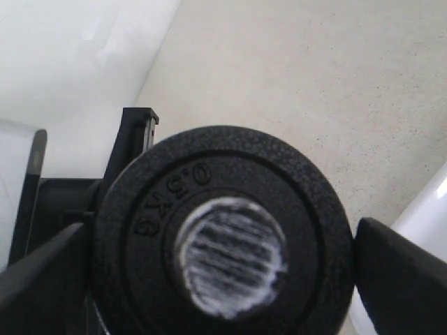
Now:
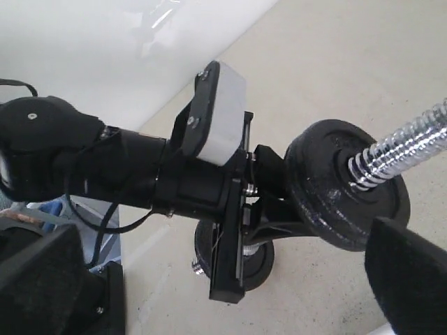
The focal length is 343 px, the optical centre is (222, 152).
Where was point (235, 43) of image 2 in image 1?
[175, 29]
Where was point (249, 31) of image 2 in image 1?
[183, 11]
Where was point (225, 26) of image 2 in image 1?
[154, 16]
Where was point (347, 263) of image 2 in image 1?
hidden
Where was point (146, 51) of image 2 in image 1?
[87, 71]
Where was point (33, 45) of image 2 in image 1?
out of view
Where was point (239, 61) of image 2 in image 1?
[183, 45]
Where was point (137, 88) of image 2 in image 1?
[95, 111]
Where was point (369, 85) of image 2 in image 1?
[301, 18]
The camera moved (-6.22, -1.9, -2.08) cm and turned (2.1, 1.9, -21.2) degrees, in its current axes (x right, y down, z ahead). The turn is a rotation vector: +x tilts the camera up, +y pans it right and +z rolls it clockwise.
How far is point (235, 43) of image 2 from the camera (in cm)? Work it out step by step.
Same point in image 1: (175, 29)
Lens distortion: small
Without the rotation = (175, 29) rotated by (-2.1, -1.9, 21.2) degrees = (209, 32)
Disparity in x = 209 - 235 = -26 px
Pixels from centre = 209 - 222 = -13 px
Depth = (focal length × move right - pixels from centre × move ahead) / disparity = (343 × (-6.22) - (-13) × (-2.08)) / (-26) = (-2133.46 - 27.04) / (-26) = -2160.5 / (-26) = 83.1 cm
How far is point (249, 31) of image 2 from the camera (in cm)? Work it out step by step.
Same point in image 1: (183, 11)
Lens distortion: small
Without the rotation = (183, 11) rotated by (-2.1, -1.9, 21.2) degrees = (223, 18)
Disparity in x = 223 - 249 = -26 px
Pixels from centre = 223 - 222 = 1 px
Depth = (focal length × move right - pixels from centre × move ahead) / disparity = (343 × (-6.22) - 1 × (-2.08)) / (-26) = (-2133.46 - (-2.08)) / (-26) = -2131.38 / (-26) = 82.0 cm
